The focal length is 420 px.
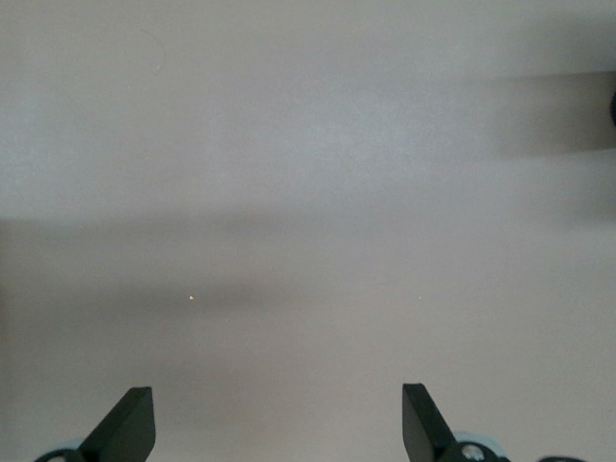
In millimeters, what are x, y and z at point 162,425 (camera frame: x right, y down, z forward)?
(-211, 281, 602)

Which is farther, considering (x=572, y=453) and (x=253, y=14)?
(x=572, y=453)

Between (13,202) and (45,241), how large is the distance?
0.065 m

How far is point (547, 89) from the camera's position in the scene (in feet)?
1.814

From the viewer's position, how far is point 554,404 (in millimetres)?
609

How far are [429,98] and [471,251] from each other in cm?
21.2

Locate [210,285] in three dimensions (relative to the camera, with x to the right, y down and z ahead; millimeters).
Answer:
(-134, 75, 577)

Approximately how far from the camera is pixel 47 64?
0.538 meters

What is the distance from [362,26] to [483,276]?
37.0 cm

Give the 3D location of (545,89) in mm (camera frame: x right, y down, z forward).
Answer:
(311, -186, 553)

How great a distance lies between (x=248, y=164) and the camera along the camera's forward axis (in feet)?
1.831

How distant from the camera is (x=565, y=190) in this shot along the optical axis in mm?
570

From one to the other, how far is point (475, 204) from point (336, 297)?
0.226m

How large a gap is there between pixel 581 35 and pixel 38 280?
79.0 centimetres

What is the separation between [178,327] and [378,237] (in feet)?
0.992

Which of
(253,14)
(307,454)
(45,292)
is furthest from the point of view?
(307,454)

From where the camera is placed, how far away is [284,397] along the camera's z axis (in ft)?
1.966

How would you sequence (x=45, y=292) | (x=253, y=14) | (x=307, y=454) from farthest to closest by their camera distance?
(x=307, y=454)
(x=45, y=292)
(x=253, y=14)

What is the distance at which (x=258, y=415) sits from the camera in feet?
1.975

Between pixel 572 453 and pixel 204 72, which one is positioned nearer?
pixel 204 72

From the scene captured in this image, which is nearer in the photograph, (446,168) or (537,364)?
(446,168)

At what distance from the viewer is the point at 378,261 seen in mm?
578

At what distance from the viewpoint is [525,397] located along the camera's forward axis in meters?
0.606
